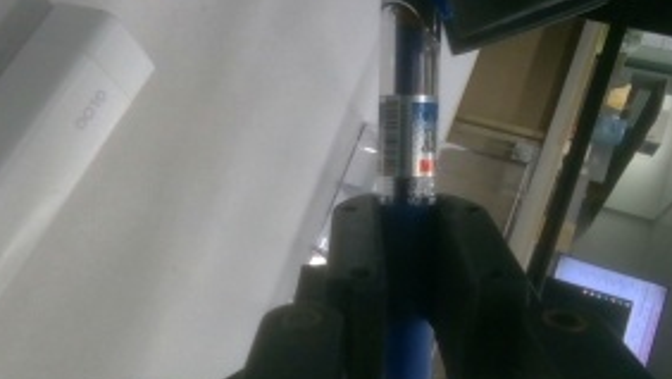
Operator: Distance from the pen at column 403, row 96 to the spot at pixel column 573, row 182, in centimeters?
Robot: roughly 111.0 centimeters
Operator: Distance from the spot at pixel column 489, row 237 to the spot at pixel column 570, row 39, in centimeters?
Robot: roughly 171.7 centimeters
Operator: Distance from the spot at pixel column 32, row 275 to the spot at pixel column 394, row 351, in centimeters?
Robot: roughly 10.6 centimeters
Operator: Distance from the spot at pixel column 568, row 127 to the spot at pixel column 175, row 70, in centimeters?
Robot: roughly 150.1 centimeters
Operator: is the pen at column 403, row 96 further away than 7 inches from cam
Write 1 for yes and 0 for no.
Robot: 0
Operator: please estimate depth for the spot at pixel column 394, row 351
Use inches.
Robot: roughly 3.5 inches
